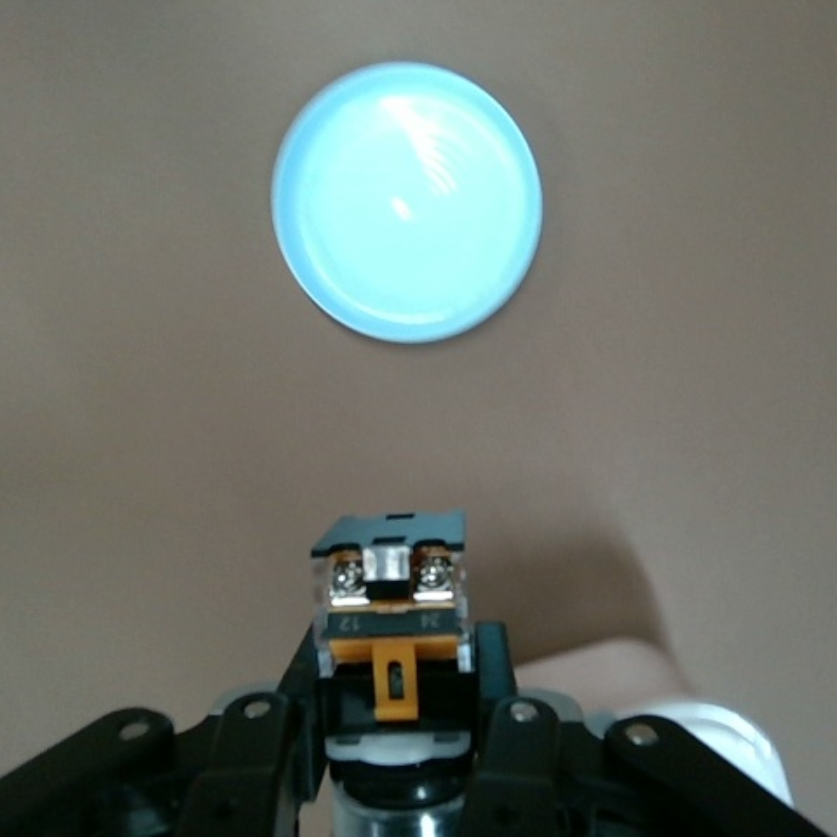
From the image, the width of the light blue plate is estimated at 18.7 cm.
From the viewpoint of this photo, the light blue plate is 48.0 cm away.
